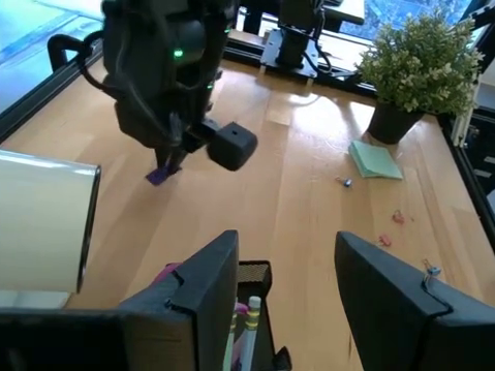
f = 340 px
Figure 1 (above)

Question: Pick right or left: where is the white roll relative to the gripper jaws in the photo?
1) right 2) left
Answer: 2

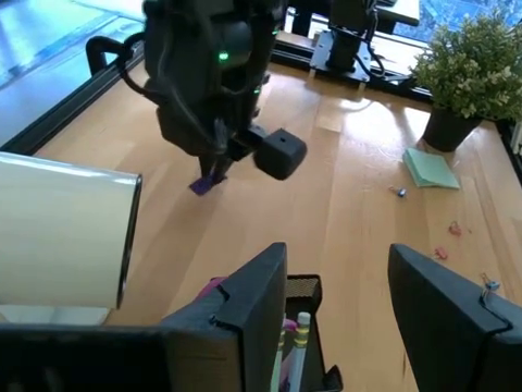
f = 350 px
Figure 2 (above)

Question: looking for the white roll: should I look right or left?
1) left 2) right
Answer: 1

